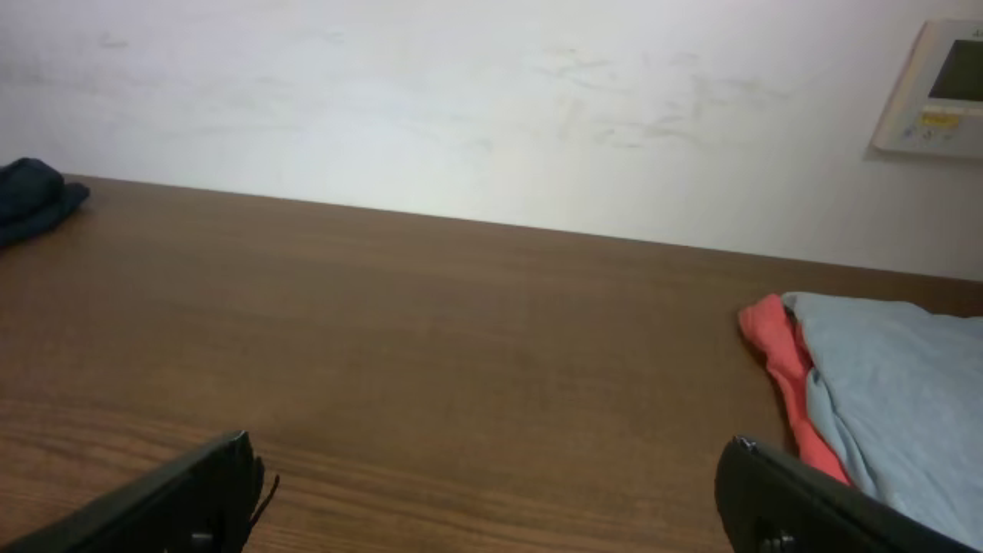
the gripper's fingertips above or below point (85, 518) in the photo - above
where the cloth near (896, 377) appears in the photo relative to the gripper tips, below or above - above
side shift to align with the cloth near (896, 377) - 29.3 centimetres to the right
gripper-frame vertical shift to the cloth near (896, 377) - 14.3 centimetres down
